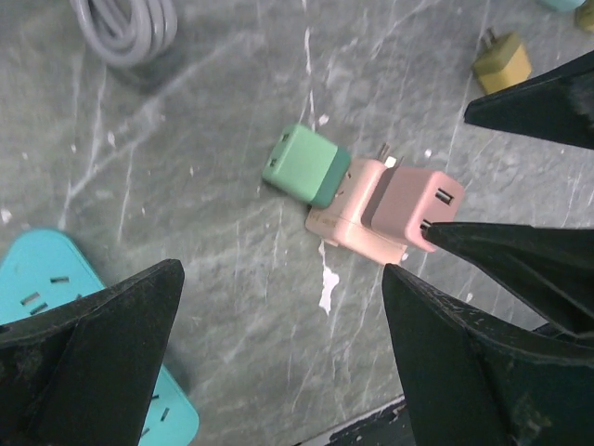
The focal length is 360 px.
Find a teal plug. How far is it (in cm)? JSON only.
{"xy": [306, 166], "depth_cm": 23.1}
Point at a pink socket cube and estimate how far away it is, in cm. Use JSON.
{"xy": [413, 199], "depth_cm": 18.9}
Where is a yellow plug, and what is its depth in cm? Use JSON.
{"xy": [502, 65], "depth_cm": 31.8}
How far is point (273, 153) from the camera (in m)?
0.24
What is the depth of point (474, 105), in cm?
20.0
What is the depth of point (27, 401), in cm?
6.4
